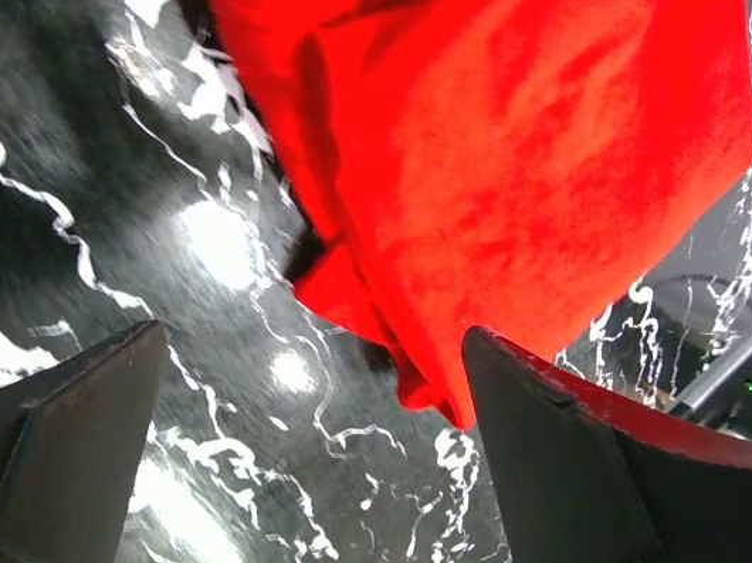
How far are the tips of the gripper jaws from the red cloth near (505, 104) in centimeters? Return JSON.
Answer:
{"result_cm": 10.5}
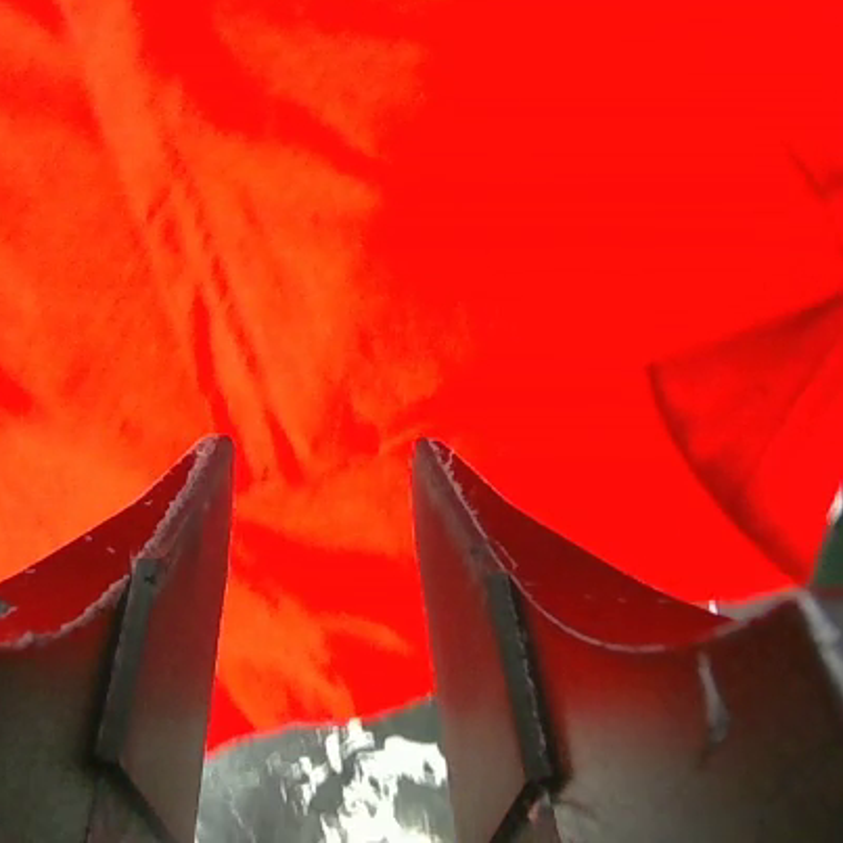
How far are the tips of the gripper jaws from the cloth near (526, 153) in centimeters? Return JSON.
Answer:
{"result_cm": 12.3}
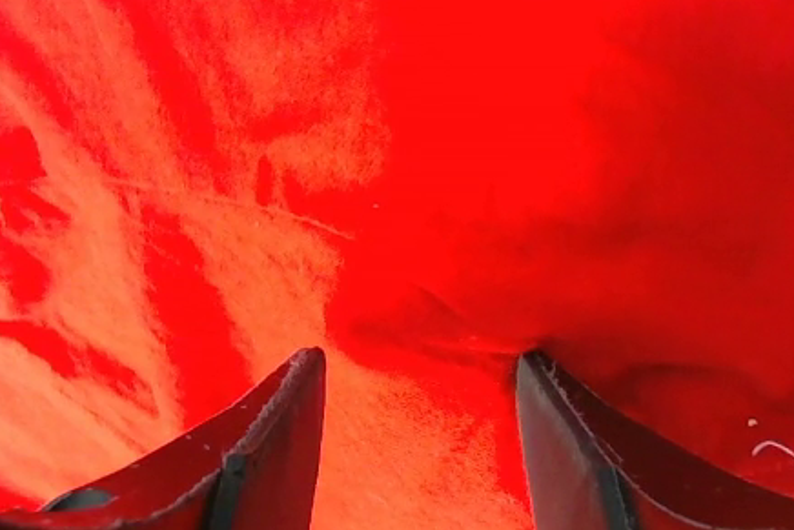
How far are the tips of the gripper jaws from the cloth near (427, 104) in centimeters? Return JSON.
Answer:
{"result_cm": 5.4}
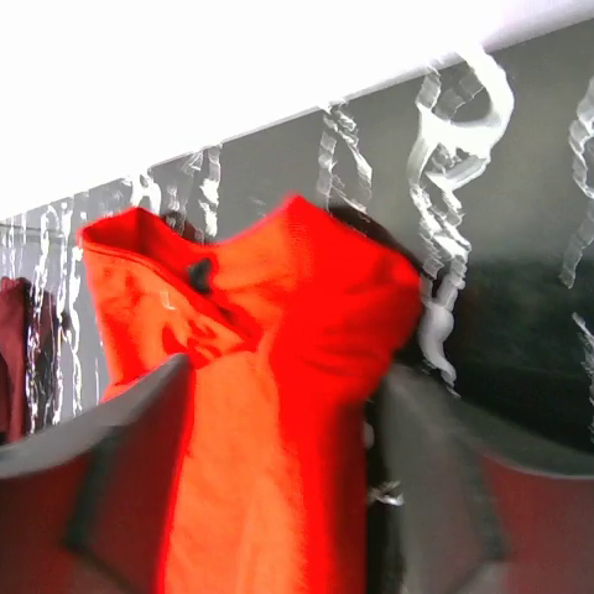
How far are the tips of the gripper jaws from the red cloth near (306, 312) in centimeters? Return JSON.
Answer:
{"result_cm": 2.3}
